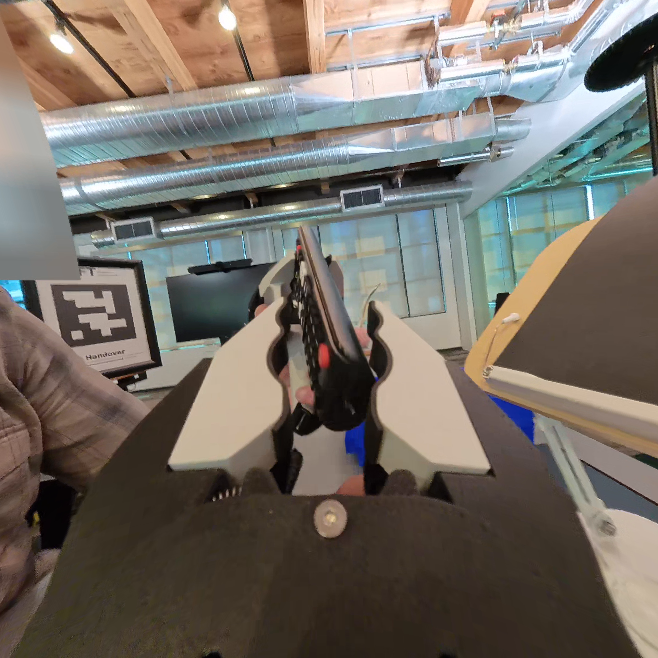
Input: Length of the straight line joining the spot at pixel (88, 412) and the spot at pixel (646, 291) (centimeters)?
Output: About 57.7 cm apart.
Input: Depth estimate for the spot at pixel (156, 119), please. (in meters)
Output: Somewhere near 2.406 m.
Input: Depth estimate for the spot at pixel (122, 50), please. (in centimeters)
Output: I'd say 235.1 cm.
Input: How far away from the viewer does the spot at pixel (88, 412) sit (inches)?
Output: Approximately 13.7 in.
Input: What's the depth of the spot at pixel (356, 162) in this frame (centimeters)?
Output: Close to 325.6 cm.
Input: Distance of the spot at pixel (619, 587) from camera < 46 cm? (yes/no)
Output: Yes
